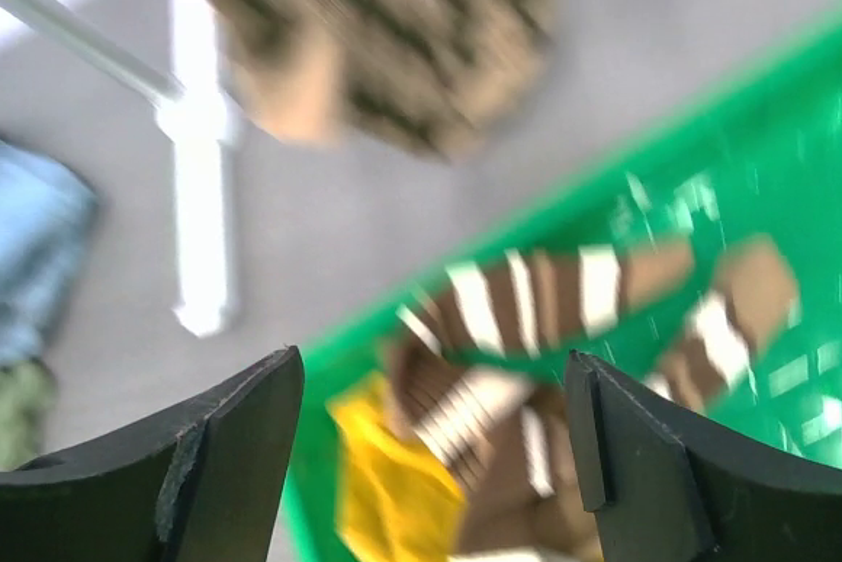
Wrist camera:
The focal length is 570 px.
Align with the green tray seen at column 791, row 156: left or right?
Right.
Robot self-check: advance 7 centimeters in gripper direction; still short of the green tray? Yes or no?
Yes.
